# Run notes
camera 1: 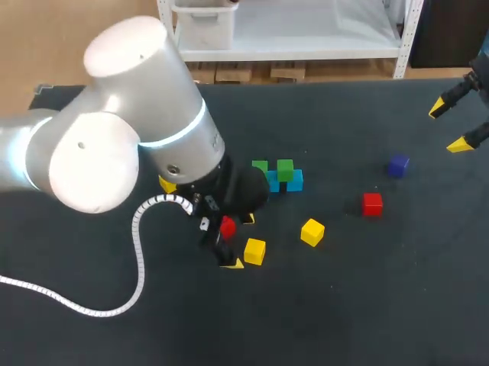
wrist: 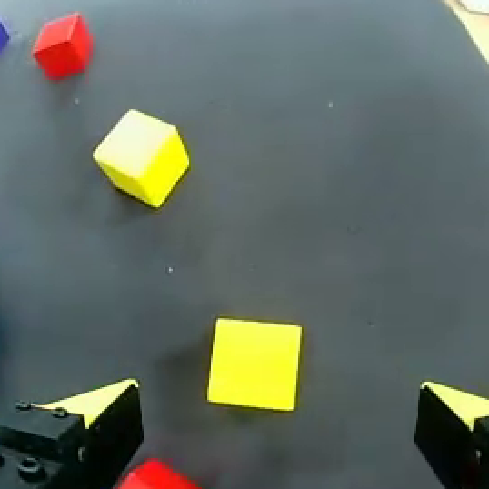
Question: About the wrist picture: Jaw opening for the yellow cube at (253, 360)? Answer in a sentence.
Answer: The width across the yellow cube at (253, 360) works out to 1.2 inches.

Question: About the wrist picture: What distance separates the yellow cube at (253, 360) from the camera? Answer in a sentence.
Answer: Relative to the camera, the yellow cube at (253, 360) sits at a depth of 5.0 inches.

